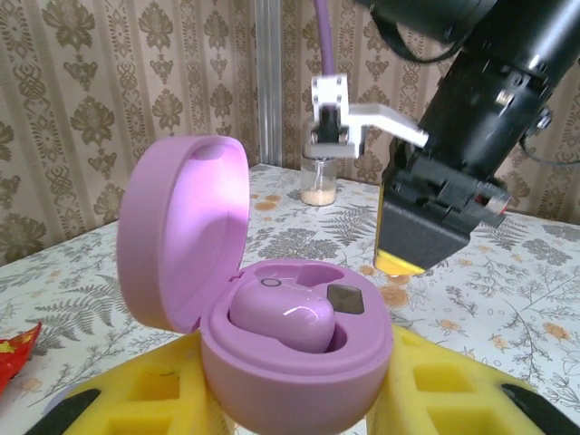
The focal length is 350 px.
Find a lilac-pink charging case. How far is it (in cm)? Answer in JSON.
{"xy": [184, 215], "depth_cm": 8.2}
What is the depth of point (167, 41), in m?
0.61
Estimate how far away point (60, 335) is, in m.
0.34
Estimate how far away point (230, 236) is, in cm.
10.8
